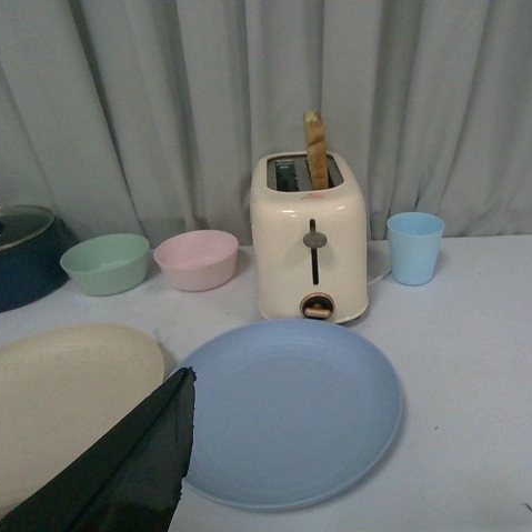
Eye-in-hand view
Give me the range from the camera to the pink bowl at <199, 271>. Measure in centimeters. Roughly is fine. Approximately 59 centimeters.
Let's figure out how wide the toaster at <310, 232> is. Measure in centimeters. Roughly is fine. Approximately 12 centimeters.
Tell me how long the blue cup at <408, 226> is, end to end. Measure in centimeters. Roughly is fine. Approximately 10 centimeters.
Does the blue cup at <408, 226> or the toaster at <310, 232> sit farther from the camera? The blue cup.
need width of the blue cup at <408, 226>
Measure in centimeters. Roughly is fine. Approximately 6 centimeters.
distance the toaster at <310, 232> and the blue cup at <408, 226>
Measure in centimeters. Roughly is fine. Approximately 22 centimeters.
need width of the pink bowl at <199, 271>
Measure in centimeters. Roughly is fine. Approximately 11 centimeters.
